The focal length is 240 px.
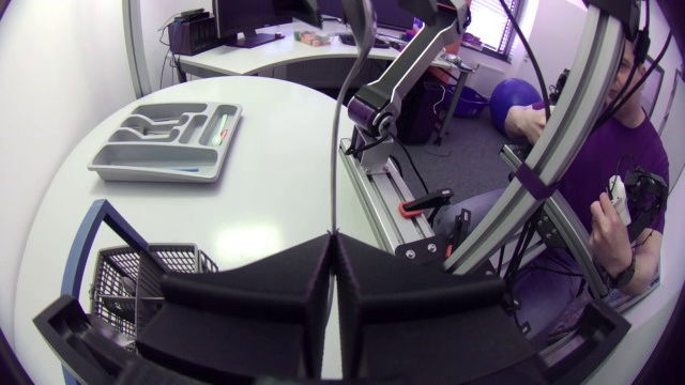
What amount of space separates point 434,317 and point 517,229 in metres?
0.20

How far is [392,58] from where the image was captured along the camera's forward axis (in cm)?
131.9

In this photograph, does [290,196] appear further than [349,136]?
No

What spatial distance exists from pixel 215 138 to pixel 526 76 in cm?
360.6

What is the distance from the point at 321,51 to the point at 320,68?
1.12 m

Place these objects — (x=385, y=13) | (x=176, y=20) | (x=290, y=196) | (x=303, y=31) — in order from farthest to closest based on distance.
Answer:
(x=385, y=13) → (x=303, y=31) → (x=176, y=20) → (x=290, y=196)

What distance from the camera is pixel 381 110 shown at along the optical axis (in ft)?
1.25

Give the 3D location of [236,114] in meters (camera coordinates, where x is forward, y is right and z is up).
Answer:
(0.571, -0.245, 0.152)

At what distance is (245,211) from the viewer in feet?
1.32

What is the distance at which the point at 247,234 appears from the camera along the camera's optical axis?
370mm

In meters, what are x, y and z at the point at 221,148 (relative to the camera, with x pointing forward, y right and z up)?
(0.468, -0.232, 0.055)

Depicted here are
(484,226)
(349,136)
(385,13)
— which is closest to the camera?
(484,226)

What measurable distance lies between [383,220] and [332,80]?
2241mm

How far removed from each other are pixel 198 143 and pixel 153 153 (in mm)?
122

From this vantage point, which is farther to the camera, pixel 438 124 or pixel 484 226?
pixel 438 124

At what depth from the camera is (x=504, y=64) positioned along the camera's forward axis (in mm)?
2570

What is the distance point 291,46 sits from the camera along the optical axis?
1.24 metres

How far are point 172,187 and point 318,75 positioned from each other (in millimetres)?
2132

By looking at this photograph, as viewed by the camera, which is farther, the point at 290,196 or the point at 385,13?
the point at 385,13

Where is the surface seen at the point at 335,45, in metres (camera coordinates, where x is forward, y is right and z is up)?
(1.333, 0.020, 0.788)

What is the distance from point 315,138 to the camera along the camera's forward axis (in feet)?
1.91

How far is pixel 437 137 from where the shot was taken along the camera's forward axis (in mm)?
1953

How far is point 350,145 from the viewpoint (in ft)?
1.63
